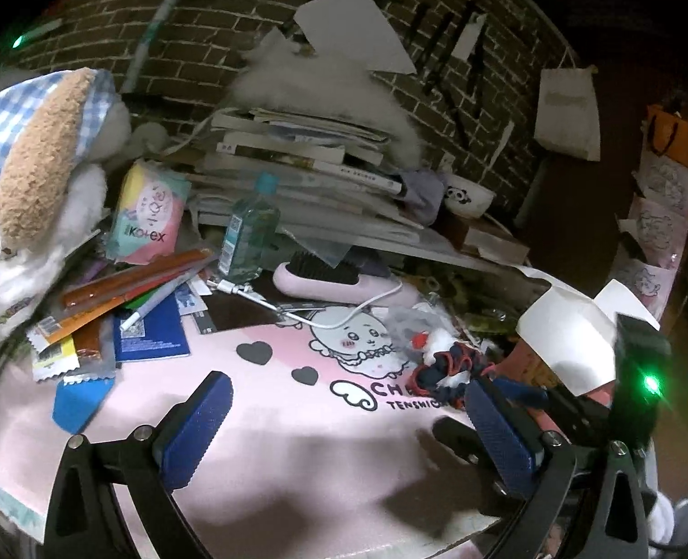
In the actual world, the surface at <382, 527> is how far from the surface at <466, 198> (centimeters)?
44.2 cm

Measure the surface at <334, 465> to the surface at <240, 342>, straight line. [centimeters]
11.6 cm

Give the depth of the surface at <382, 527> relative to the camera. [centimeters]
11.0 cm

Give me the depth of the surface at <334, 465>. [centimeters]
14.3 cm

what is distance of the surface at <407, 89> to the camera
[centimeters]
55.9 cm

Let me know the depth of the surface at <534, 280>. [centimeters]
29.5 cm

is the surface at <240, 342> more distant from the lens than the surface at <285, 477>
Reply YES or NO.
YES

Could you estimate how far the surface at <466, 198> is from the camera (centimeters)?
41.0 cm

